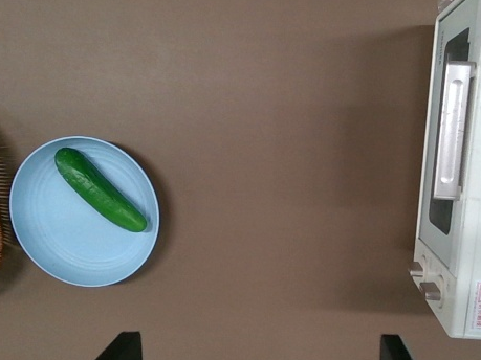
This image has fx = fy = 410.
The left-right offset of the handle at [452, 132] with respect to the end effector is 16.2cm right.
The depth of the handle at [452, 132] is 39.1cm.
